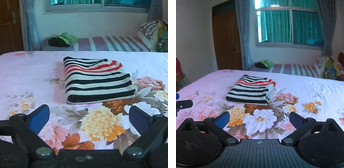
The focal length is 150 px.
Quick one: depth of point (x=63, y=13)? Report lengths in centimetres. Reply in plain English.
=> Depth: 196.6 cm.
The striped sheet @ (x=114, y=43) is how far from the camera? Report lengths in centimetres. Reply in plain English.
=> That's 182.4 cm.
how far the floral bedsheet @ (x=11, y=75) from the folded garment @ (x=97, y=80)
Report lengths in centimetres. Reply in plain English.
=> Around 37.7 cm.
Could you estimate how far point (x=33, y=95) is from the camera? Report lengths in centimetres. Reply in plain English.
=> Estimated at 49.1 cm.
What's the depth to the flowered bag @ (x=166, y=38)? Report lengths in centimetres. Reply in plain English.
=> About 149.7 cm.
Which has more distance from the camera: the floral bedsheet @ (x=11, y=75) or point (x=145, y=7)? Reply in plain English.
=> Point (x=145, y=7) is more distant.
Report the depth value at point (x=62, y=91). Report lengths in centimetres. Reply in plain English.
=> It's roughly 50.2 cm from the lens.
